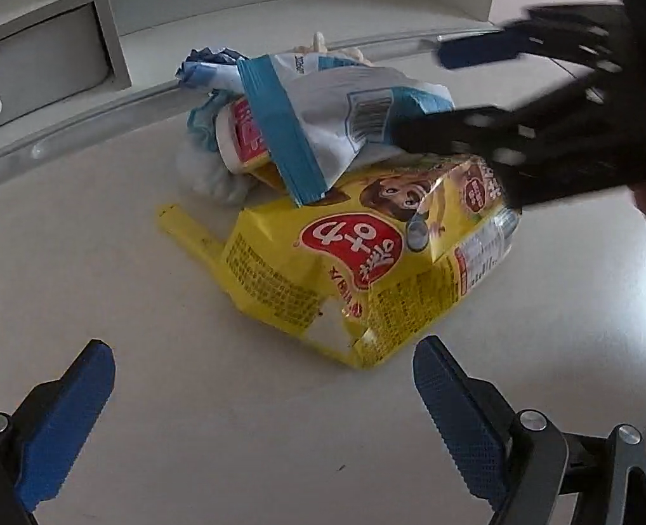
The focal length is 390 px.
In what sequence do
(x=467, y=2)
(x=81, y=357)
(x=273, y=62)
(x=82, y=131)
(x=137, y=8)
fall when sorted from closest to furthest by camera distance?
(x=81, y=357) → (x=273, y=62) → (x=82, y=131) → (x=137, y=8) → (x=467, y=2)

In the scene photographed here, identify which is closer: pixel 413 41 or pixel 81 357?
pixel 81 357

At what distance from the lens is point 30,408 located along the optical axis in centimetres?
6.4

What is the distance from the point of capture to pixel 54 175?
0.746ft

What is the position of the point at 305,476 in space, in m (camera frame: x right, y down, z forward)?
(-0.004, 0.090, 0.147)

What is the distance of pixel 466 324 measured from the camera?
0.193 m

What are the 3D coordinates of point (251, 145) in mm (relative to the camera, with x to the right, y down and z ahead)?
(-37, -62, 197)

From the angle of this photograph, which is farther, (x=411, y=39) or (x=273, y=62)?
(x=411, y=39)

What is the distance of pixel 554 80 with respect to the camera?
0.368 m

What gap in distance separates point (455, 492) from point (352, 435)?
5.7cm

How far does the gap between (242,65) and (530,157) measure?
13.9 cm

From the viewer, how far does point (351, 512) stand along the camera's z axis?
0.139 m

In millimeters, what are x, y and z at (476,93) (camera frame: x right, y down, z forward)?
(150, -153, 322)

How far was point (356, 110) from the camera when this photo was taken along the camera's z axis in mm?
165

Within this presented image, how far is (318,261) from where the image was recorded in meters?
0.146

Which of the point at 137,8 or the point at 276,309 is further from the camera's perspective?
the point at 137,8

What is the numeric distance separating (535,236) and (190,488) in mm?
241

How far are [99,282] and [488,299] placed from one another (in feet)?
0.697

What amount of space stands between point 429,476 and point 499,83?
35.9cm

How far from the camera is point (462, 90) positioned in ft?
1.056

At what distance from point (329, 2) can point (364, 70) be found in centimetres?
35.6

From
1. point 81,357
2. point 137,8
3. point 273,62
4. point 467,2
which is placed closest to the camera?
point 81,357

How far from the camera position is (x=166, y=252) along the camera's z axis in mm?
201
